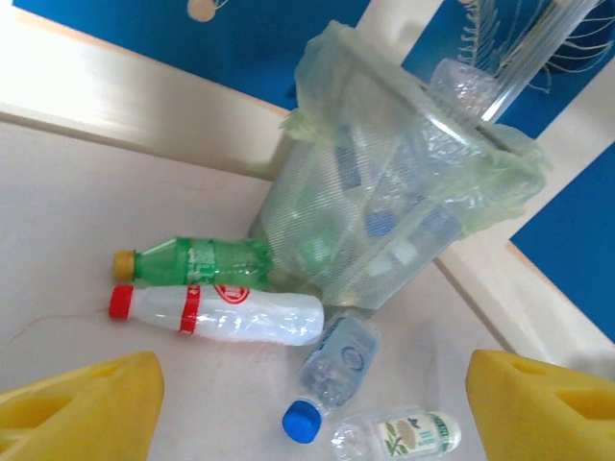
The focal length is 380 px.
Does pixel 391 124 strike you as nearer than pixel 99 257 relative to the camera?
Yes

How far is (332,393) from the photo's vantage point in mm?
341

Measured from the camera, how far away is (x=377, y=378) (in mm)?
456

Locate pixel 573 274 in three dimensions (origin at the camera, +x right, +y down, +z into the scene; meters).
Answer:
(0.481, 0.080, 0.678)

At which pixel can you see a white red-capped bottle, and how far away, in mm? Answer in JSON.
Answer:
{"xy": [240, 317], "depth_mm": 357}

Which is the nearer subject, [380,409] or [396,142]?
[396,142]

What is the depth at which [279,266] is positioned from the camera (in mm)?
436

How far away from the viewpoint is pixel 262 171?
71.6 cm

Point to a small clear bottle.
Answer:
(399, 434)

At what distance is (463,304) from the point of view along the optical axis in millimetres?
733

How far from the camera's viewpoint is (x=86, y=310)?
33.3cm

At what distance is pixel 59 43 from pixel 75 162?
144mm

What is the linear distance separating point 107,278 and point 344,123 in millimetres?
274

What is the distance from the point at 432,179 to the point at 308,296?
177 millimetres

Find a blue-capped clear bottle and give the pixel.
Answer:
(336, 363)

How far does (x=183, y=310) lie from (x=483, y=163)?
28.8cm

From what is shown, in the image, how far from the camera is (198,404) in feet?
1.054

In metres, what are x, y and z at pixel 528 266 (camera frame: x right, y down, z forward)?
(0.434, 0.072, 0.737)

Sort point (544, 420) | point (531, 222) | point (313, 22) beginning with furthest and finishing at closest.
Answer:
point (531, 222) → point (313, 22) → point (544, 420)

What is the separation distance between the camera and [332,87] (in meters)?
0.360
